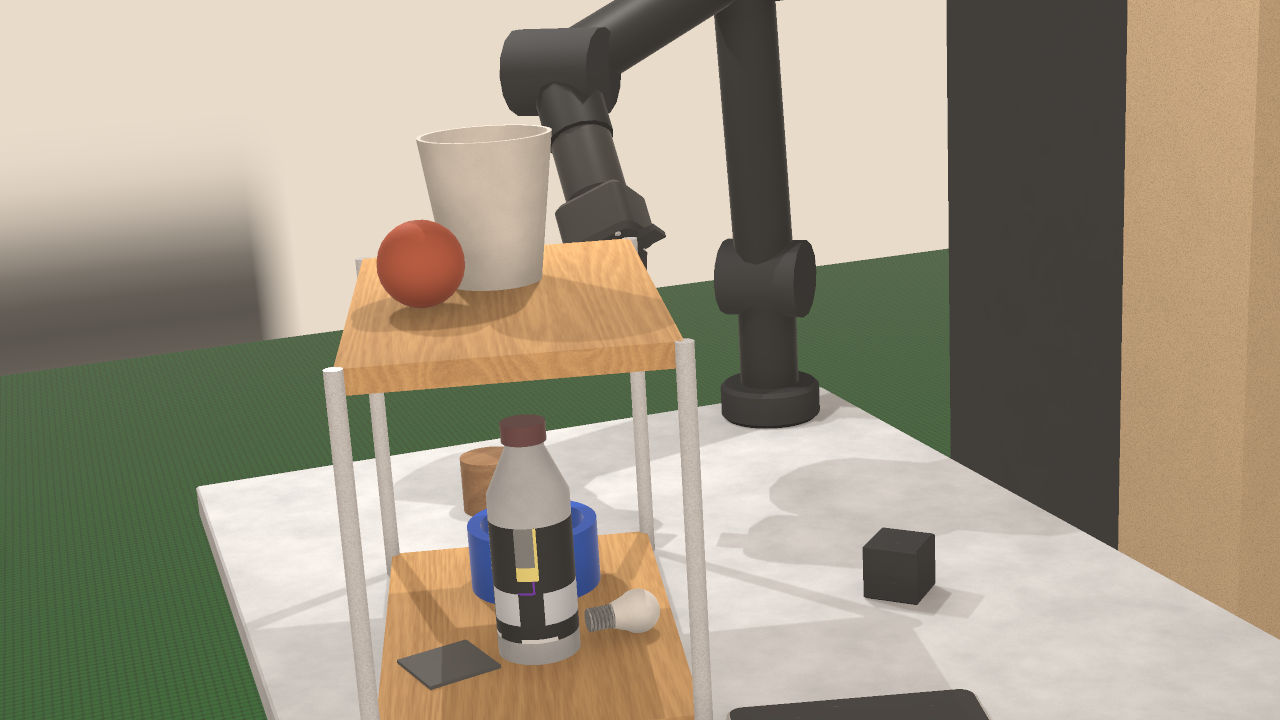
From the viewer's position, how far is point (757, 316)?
5.363 ft

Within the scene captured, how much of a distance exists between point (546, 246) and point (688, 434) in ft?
1.086

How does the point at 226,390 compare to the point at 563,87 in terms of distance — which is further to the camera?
the point at 226,390

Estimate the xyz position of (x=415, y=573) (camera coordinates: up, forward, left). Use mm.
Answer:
(-162, 1291, 170)

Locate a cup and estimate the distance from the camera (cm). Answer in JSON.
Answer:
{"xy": [491, 199], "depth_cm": 111.5}

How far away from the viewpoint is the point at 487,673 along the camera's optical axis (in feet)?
3.657

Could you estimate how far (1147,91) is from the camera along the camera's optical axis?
6.974ft

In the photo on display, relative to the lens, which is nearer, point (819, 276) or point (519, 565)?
point (519, 565)

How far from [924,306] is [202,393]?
2.321m

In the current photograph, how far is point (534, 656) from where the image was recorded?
3.679 ft

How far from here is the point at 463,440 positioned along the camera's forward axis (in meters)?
4.473

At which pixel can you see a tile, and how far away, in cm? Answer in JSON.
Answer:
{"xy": [448, 664], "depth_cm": 112.5}

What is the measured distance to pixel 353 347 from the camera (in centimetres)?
101.0

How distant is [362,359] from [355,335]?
61 mm

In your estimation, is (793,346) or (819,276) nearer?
(793,346)

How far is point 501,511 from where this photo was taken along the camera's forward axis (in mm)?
1100

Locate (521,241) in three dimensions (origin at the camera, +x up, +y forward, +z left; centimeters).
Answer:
(7.9, 113.4, 7.9)

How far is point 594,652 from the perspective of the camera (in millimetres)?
1137

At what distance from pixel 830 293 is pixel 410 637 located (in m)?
4.782
